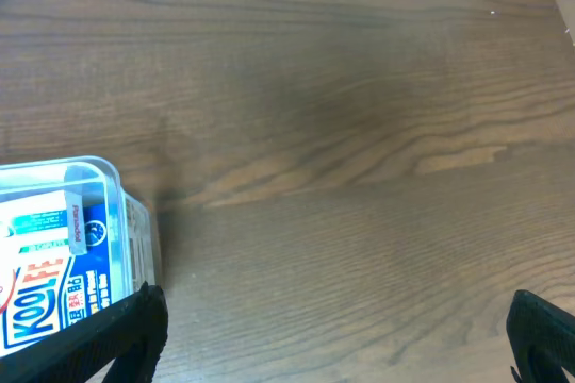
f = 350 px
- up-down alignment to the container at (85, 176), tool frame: down: 27 mm
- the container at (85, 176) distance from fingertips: 256 mm
